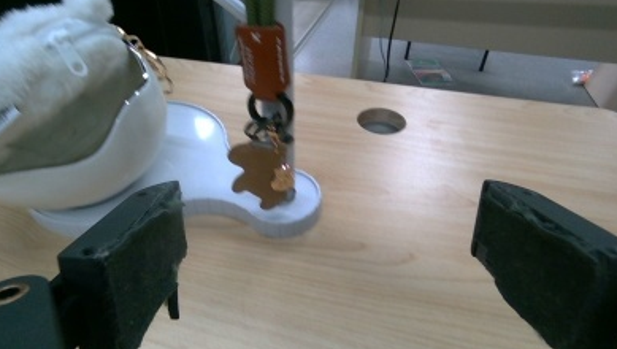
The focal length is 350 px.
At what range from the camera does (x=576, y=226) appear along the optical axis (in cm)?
6.7

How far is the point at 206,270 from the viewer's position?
0.22m

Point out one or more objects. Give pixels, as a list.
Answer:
- keyring [264,127]

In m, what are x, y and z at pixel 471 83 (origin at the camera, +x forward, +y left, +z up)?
(1.785, -0.836, 0.468)

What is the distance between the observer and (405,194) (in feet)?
0.91

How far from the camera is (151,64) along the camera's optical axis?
25.6 centimetres

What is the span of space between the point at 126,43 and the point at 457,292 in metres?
0.27

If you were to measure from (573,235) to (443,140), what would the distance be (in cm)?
28.3

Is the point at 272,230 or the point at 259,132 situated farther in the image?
the point at 272,230

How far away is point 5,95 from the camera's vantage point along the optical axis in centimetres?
15.4

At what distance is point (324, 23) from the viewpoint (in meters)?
2.44

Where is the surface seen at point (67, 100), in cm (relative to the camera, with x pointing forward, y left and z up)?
(18.1, 12.9, 4.0)

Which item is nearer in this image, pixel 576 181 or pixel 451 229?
pixel 451 229

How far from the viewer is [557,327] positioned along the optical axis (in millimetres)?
67

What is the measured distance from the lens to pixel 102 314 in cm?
6.0

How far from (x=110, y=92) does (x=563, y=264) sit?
225 millimetres

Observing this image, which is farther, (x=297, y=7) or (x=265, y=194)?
(x=297, y=7)

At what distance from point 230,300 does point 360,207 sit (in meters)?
0.12
